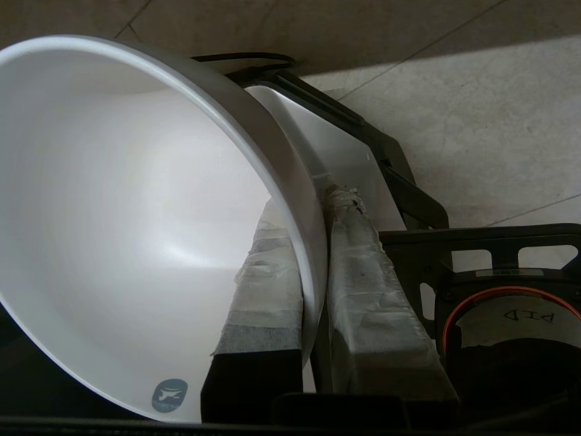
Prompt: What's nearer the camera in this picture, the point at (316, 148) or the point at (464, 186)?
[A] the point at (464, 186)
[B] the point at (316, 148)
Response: B

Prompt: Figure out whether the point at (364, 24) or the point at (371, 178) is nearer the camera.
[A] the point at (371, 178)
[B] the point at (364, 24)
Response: A

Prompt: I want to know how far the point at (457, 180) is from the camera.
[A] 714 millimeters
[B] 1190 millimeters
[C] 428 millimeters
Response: A

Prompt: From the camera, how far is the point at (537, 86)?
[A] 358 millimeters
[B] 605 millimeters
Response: B

